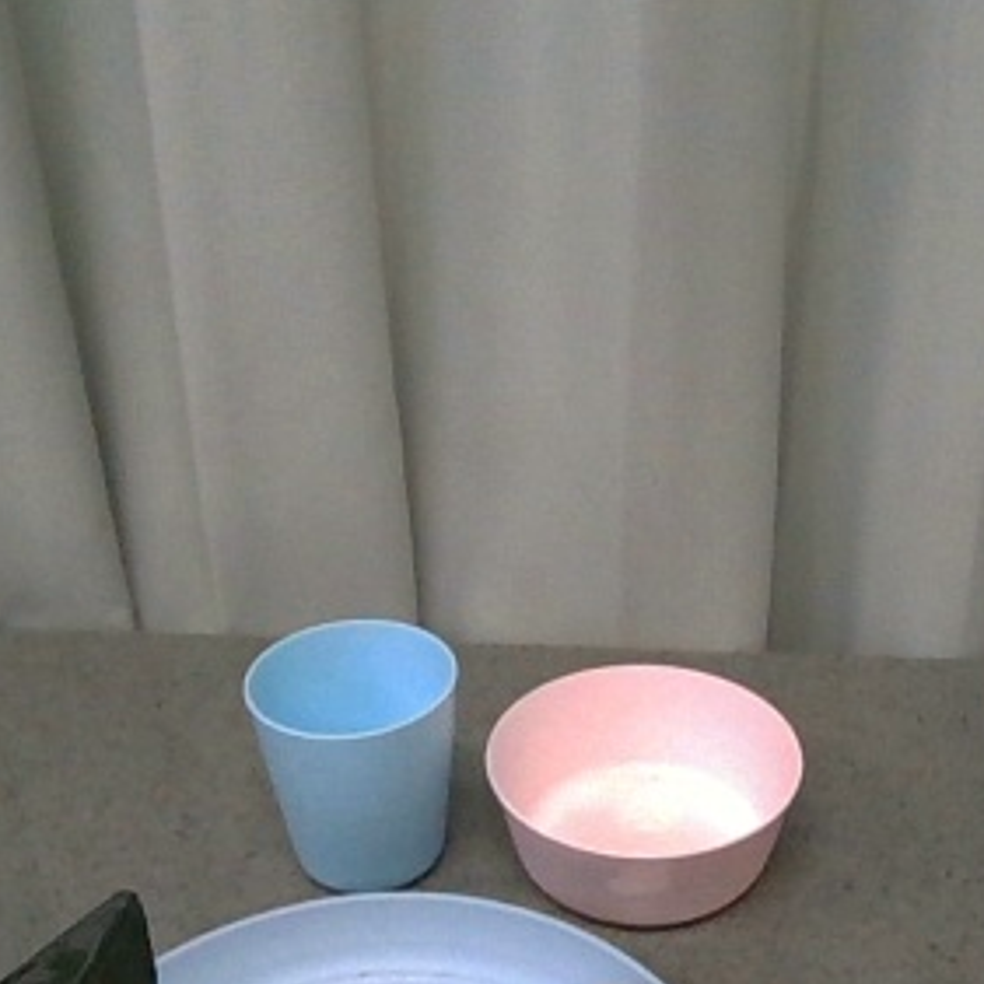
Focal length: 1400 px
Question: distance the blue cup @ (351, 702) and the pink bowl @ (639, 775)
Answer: About 12.4 centimeters.

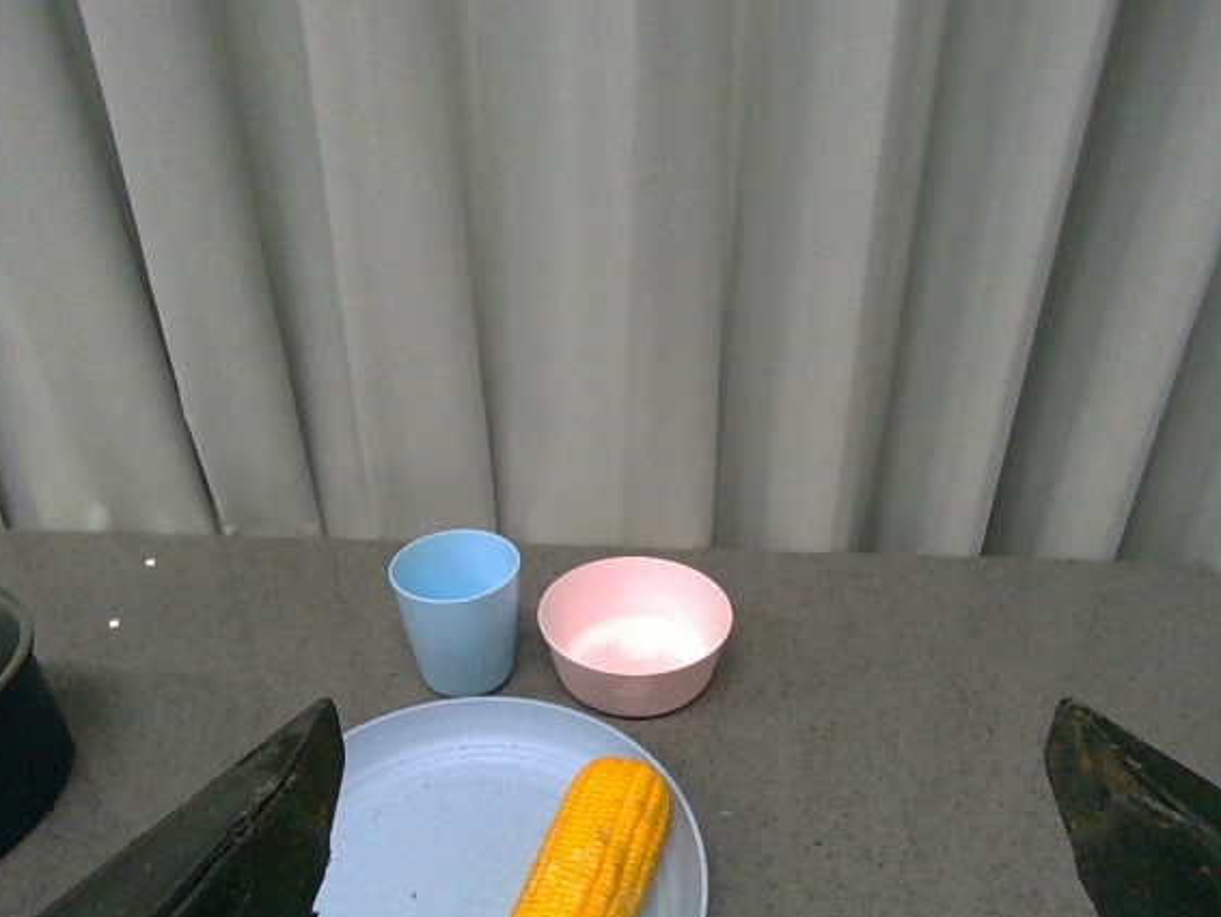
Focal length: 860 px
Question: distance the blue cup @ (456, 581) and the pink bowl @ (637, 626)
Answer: About 12.7 centimeters.

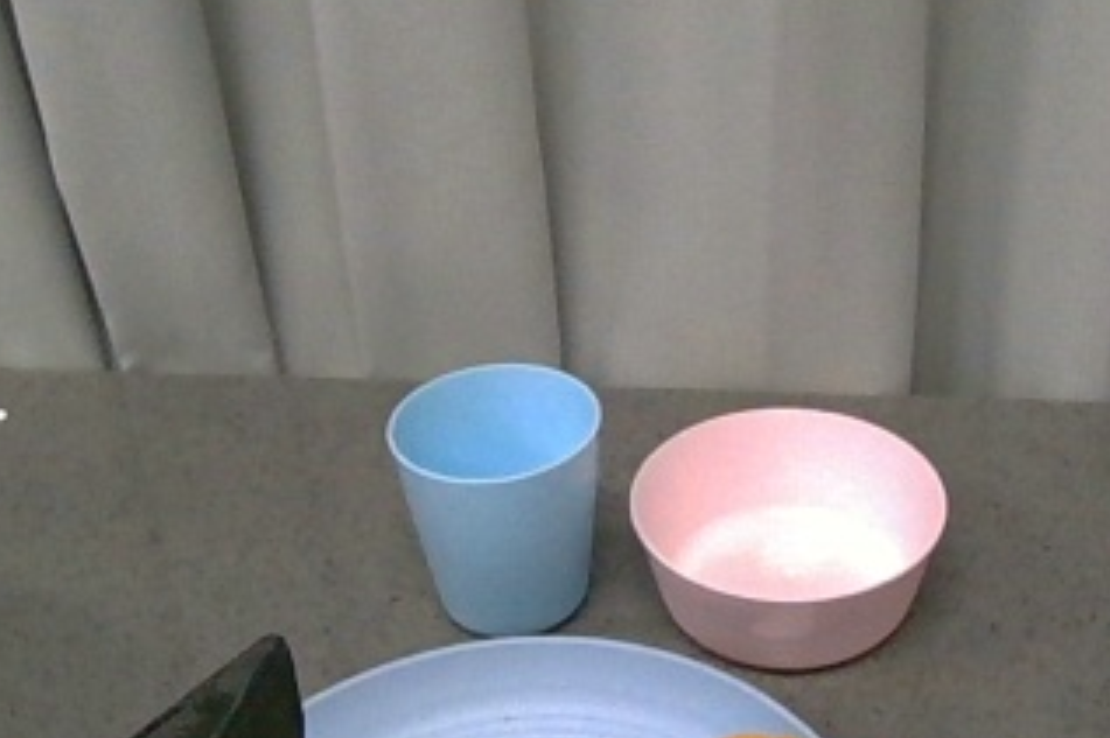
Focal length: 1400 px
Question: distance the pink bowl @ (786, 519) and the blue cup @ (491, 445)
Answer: About 12.7 centimeters.

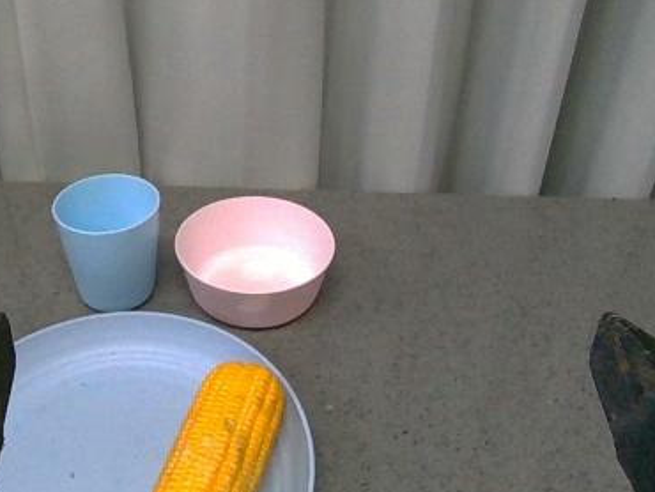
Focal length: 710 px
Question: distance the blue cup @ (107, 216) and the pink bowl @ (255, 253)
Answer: About 12.7 centimeters.

